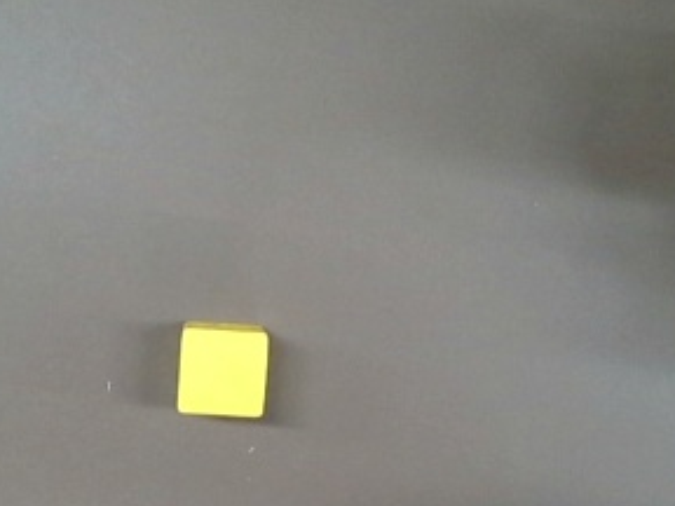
The yellow block appears at a camera distance of 52.1 centimetres.
The width across the yellow block works out to 4.8 centimetres.
